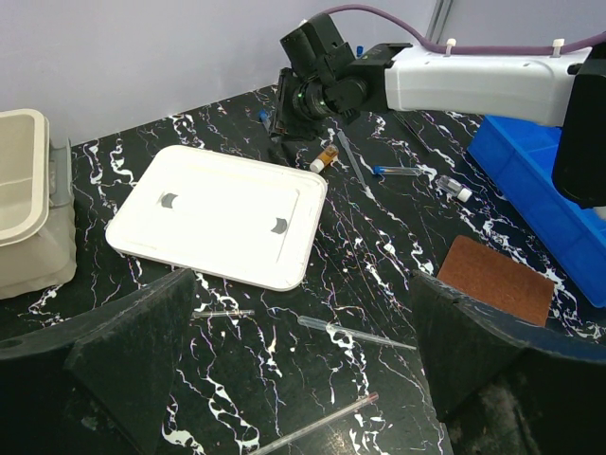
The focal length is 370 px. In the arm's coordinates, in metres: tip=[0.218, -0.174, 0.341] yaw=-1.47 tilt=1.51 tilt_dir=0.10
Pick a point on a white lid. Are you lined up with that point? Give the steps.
White lid: pixel (223, 215)
Where the gripper would land if it went straight down: (286, 423)
Gap right in the image ≈ -0.106 m
Gap up in the image ≈ 0.286 m
Image right, in the arm's axes = (cos(yaw), sin(yaw)) = (cos(-1.47), sin(-1.47)) = (0.101, -0.995)
Image up, in the arm's axes = (-sin(yaw), cos(yaw)) = (0.995, 0.101)
Move = gap right × image right + gap up × image up = -0.106 × (0.101, -0.995) + 0.286 × (0.995, 0.101) = (0.274, 0.134) m
Goal = tip + move = (0.218, -0.174) + (0.274, 0.134) = (0.492, -0.040) m
Distance to move = √(0.274² + 0.134²) = 0.305 m
Lined up (within 0.02 m)? 0.305 ≥ 0.02, so no
